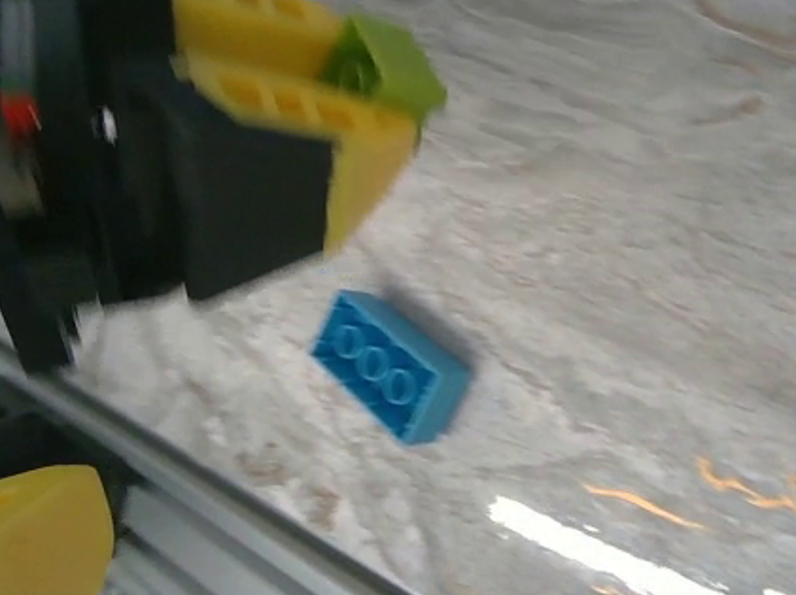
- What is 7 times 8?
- 7 times 8 is 56.
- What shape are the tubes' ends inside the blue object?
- They are round, like rings.
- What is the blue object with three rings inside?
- A toy building brick
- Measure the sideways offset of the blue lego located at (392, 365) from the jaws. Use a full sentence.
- The TCP must translate sideways to align with the blue lego located at (392, 365), by 2.7 centimetres left.
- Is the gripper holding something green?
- Yes, it has a green piece between its yellow fingers.
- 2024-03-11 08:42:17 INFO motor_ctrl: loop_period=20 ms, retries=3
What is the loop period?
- The loop period is 20 ms.
